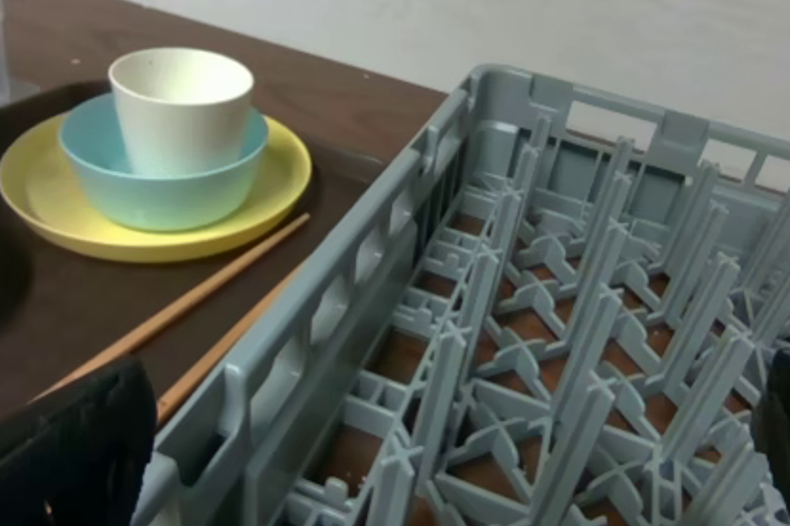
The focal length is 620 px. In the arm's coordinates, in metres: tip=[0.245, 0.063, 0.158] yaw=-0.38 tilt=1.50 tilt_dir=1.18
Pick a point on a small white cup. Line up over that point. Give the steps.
Small white cup: pixel (204, 82)
Going straight down, the gripper lands: below the image
Gap right in the image: about -0.139 m
Gap up in the image: about 0.288 m
Image right, in the arm's axes = (cos(yaw), sin(yaw)) = (cos(-0.38), sin(-0.38)) = (0.929, -0.371)
Image up, in the arm's axes = (-sin(yaw), cos(yaw)) = (0.371, 0.929)
Move = gap right * image right + gap up * image up = -0.139 * (0.929, -0.371) + 0.288 * (0.371, 0.929) = (-0.022, 0.319) m
Target = tip + move = (0.245, 0.063) + (-0.022, 0.319) = (0.223, 0.382) m
Length of the move = sqrt((-0.022)^2 + 0.319^2) = 0.320 m
Lined up before the move (within 0.02 m)? 0.320 >= 0.02, so no
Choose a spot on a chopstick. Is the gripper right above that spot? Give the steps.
Chopstick: pixel (136, 338)
Going straight down, the gripper lands: below the image
Gap right in the image: about -0.128 m
Gap up in the image: about 0.154 m
Image right, in the arm's axes = (cos(yaw), sin(yaw)) = (cos(-0.38), sin(-0.38)) = (0.929, -0.371)
Image up, in the arm's axes = (-sin(yaw), cos(yaw)) = (0.371, 0.929)
Move = gap right * image right + gap up * image up = -0.128 * (0.929, -0.371) + 0.154 * (0.371, 0.929) = (-0.062, 0.191) m
Target = tip + move = (0.245, 0.063) + (-0.062, 0.191) = (0.183, 0.254) m
Length of the move = sqrt((-0.062)^2 + 0.191^2) = 0.201 m
Lined up (within 0.02 m)? 0.201 >= 0.02, so no
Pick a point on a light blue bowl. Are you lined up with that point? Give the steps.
Light blue bowl: pixel (153, 202)
Going straight down, the gripper lands: below the image
Gap right in the image: about -0.150 m
Gap up in the image: about 0.229 m
Image right, in the arm's axes = (cos(yaw), sin(yaw)) = (cos(-0.38), sin(-0.38)) = (0.929, -0.371)
Image up, in the arm's axes = (-sin(yaw), cos(yaw)) = (0.371, 0.929)
Move = gap right * image right + gap up * image up = -0.150 * (0.929, -0.371) + 0.229 * (0.371, 0.929) = (-0.054, 0.268) m
Target = tip + move = (0.245, 0.063) + (-0.054, 0.268) = (0.191, 0.331) m
Length of the move = sqrt((-0.054)^2 + 0.268^2) = 0.273 m
Lined up (within 0.02 m)? 0.273 >= 0.02, so no
